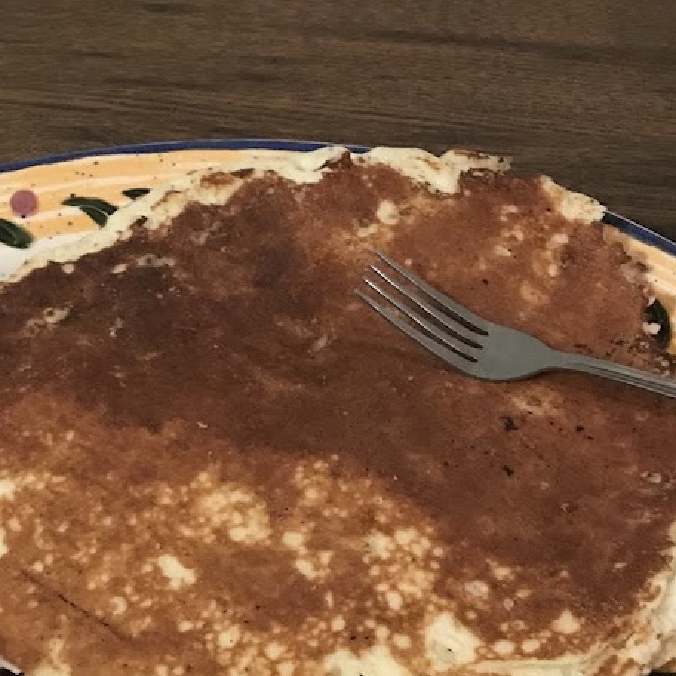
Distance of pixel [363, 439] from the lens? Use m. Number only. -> 0.441
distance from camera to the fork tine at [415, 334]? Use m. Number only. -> 0.458
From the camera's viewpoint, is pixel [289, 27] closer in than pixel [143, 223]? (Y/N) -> N
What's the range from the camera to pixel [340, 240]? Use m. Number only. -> 0.484
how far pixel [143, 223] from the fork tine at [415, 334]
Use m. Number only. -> 0.088
